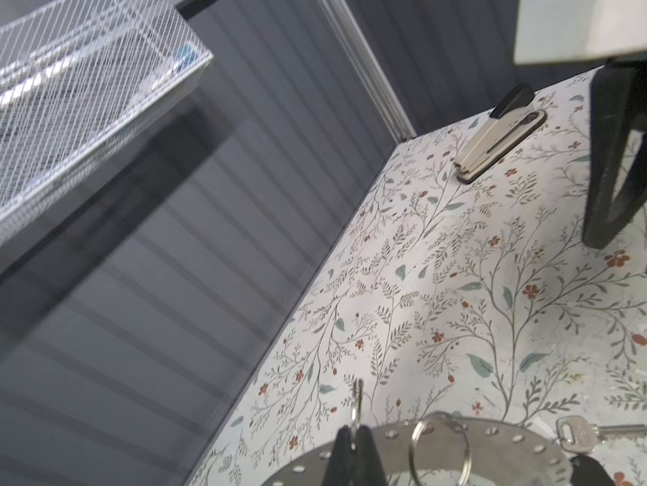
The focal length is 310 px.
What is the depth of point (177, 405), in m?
0.492
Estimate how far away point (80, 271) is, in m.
0.415
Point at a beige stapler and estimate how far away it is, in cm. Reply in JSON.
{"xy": [515, 120], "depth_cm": 48.0}
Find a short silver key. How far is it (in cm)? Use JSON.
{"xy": [580, 435], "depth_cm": 22.6}
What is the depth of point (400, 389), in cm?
34.3
